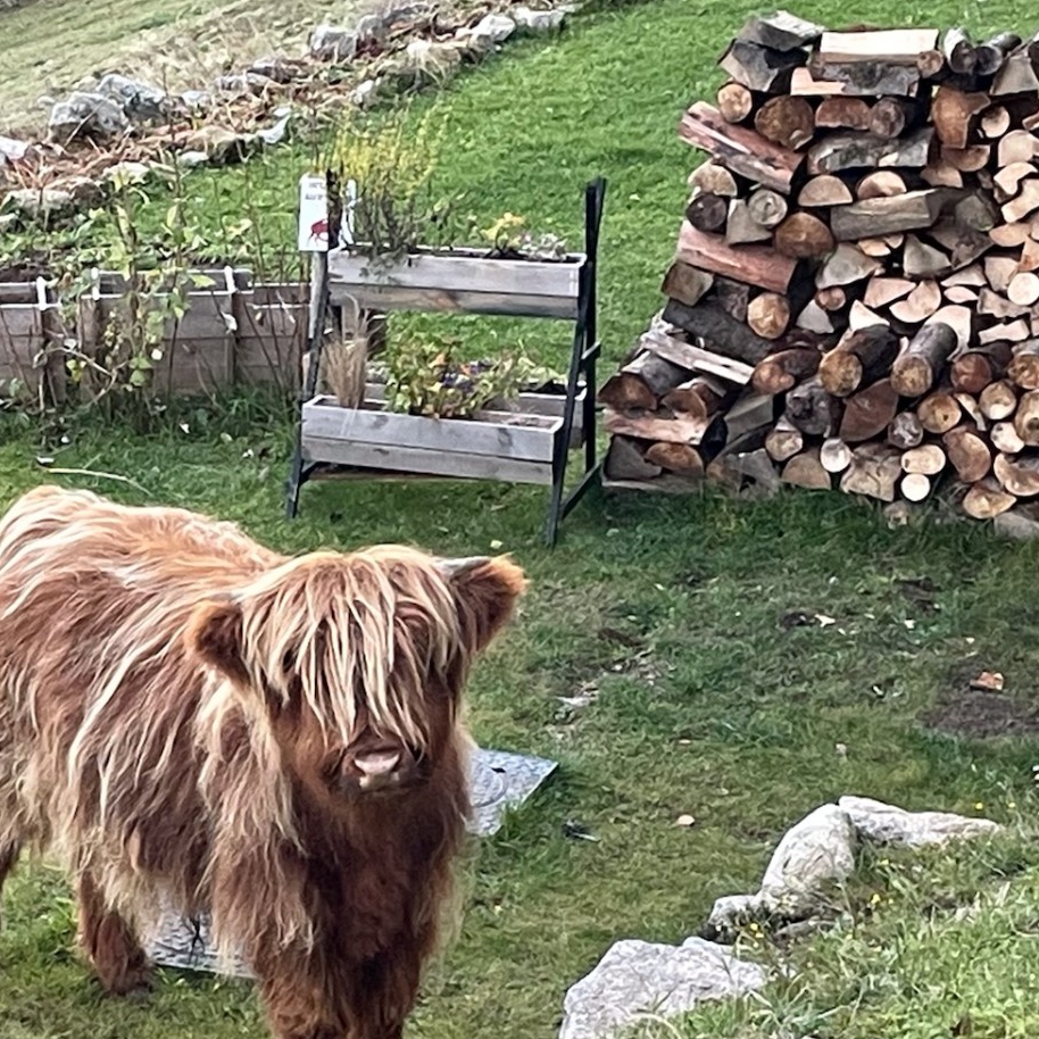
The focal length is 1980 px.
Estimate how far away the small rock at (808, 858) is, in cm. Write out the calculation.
Edges: (759, 895), (852, 826)
True size ≈ 29.5 cm
Size in pixels = √((852 − 759)² + (895 − 826)²) = 116 px
Distance = focal length × true size ÷ size in pixels = 1980 × 29.5 ÷ 116 = 503.5 cm
